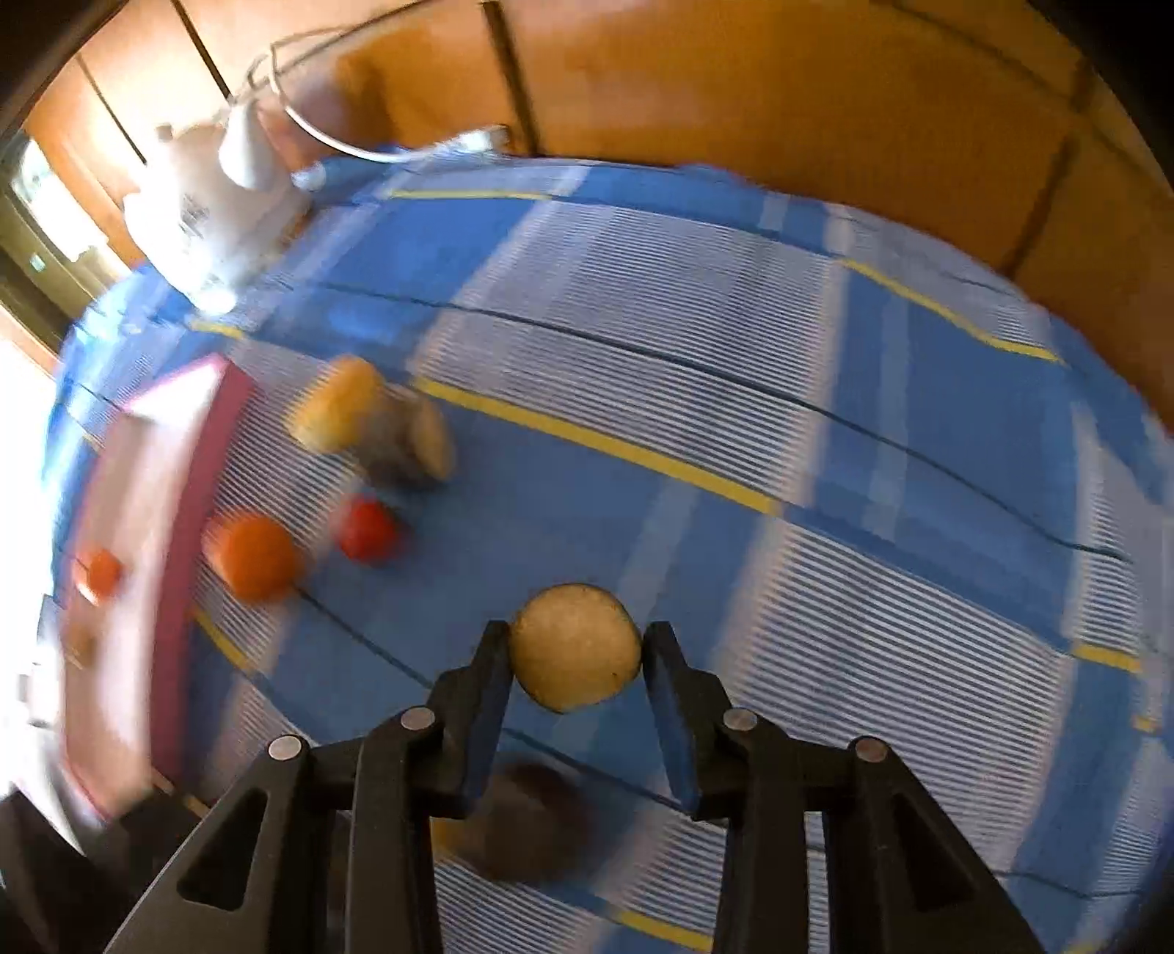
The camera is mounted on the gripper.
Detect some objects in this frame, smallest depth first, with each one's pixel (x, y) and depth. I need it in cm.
dark brown round object: [530, 823]; 10.8 cm
orange fruit: [257, 560]; 14.9 cm
red tomato: [369, 532]; 15.8 cm

